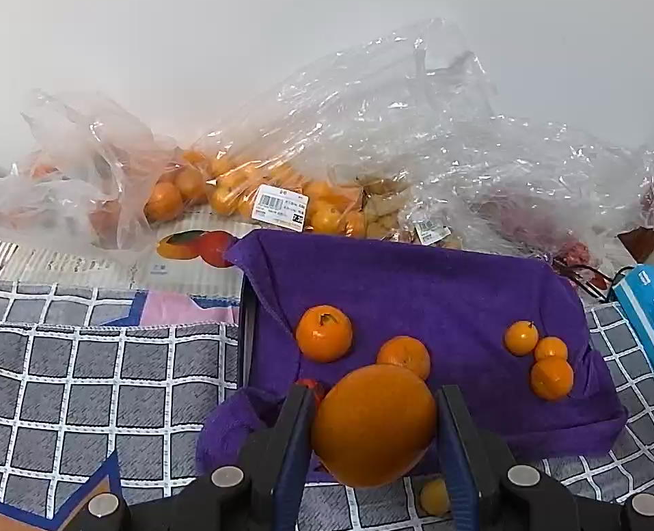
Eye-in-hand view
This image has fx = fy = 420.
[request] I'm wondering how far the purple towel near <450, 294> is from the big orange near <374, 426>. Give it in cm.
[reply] 32.6
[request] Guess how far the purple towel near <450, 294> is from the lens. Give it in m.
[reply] 0.404
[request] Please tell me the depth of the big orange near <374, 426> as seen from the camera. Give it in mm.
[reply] 97
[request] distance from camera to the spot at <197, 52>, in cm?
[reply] 39.3
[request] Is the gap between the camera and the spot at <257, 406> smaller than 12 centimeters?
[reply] nope
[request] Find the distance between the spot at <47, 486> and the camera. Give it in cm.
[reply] 20.6
